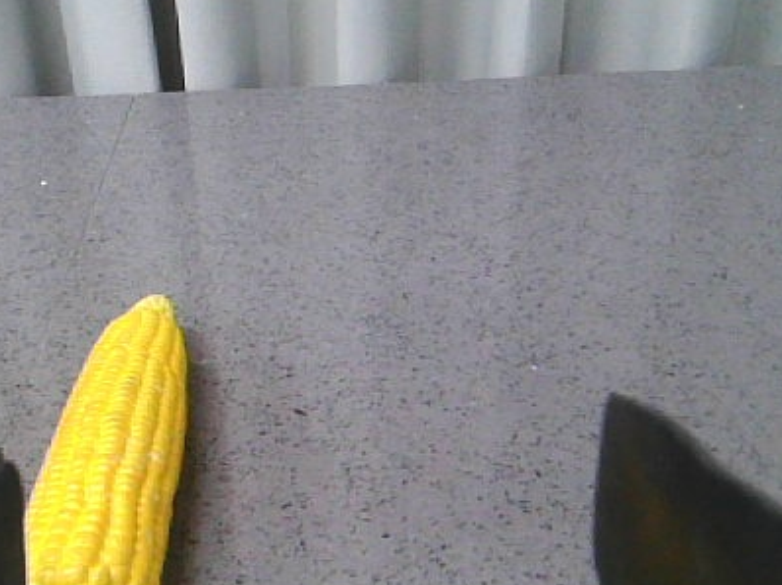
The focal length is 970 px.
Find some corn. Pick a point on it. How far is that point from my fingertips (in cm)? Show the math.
Where the fingertips would meet: pixel (321, 507), depth ≈ 11.7 cm
Corn: pixel (99, 509), depth ≈ 30.1 cm
Ahead = object depth - fingertip depth = 30.1 - 11.7 = 18.4 cm
Right of the fingertips ≈ -6.4 cm
Down from the fingertips ≈ 5.1 cm
Distance = √(ahead² + right² + down²) = √(18.4² + (-6.4)² + 5.1²) = 20.1 cm
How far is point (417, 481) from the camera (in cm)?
37.2
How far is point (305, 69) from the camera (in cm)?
72.8
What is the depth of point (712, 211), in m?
0.531
